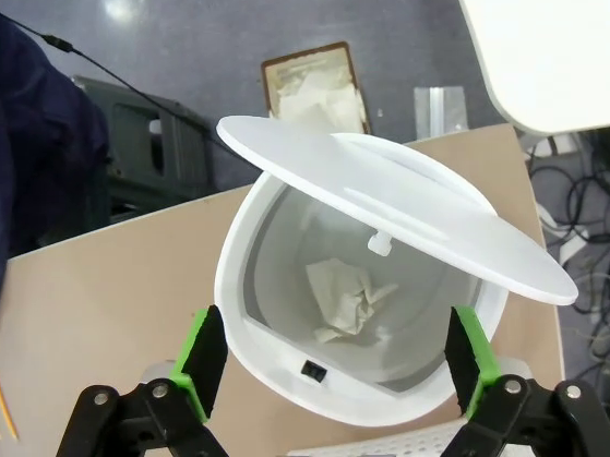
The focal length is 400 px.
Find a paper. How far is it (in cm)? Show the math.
Location: (347, 298)
Opposite edges: (317, 302), (392, 291)
Apparent span = sqrt((392 - 317)**2 + (302 - 291)**2) = 76 px
Real span ~ 5.9 cm
Depth = focal length * real span / apparent span = 400 * 5.9 / 76 = 31.1 cm
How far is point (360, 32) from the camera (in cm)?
121.6
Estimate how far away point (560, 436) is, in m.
0.078
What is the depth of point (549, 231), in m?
1.094
